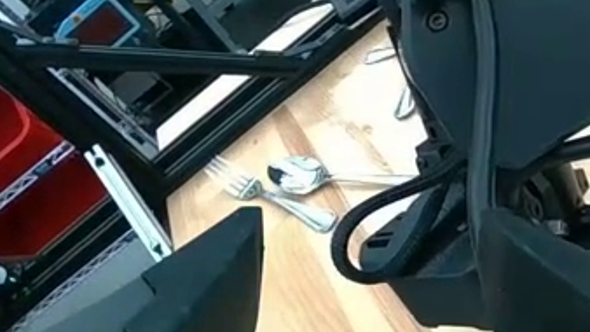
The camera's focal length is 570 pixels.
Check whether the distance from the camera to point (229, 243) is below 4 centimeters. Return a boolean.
False

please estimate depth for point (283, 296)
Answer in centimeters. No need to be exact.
46 centimeters

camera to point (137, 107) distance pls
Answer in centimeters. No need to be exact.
291 centimeters

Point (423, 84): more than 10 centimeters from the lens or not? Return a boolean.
True

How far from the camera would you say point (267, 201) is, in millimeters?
556 millimeters

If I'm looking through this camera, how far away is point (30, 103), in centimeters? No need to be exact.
59 centimeters

